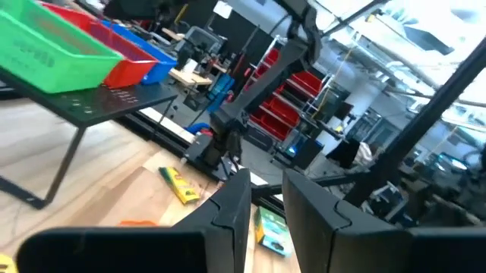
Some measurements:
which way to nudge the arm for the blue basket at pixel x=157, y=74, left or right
left

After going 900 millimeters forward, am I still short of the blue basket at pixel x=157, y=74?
no

